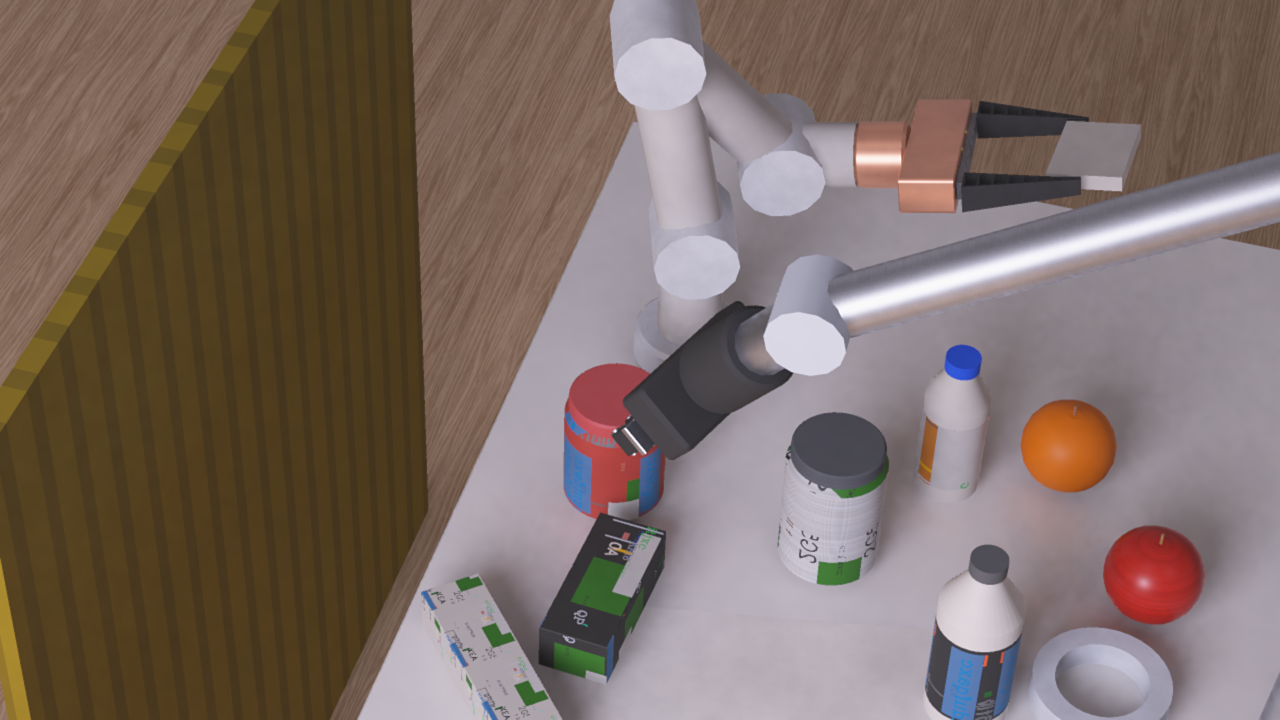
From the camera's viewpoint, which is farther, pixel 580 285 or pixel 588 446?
pixel 580 285

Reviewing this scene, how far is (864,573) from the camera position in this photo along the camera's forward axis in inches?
90.84

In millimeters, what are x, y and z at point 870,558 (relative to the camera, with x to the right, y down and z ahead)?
(192, 165, 2301)

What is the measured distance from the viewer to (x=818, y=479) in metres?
2.225

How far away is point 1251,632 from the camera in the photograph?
228.4cm

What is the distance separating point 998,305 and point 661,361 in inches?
13.24

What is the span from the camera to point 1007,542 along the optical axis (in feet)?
7.711

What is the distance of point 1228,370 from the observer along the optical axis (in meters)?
2.514

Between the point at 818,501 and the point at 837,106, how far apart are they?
1.663 m

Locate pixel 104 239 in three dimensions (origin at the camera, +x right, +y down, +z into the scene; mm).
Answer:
(-413, -93, 2133)

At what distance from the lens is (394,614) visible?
312.6 cm

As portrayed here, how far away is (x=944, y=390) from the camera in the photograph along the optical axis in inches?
91.03

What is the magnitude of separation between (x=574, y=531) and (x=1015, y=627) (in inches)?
16.29

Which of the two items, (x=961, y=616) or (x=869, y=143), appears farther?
(x=869, y=143)

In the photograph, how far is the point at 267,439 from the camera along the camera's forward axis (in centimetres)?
258.9

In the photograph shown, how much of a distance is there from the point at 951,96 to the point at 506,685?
1875 mm

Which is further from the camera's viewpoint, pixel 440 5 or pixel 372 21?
pixel 440 5
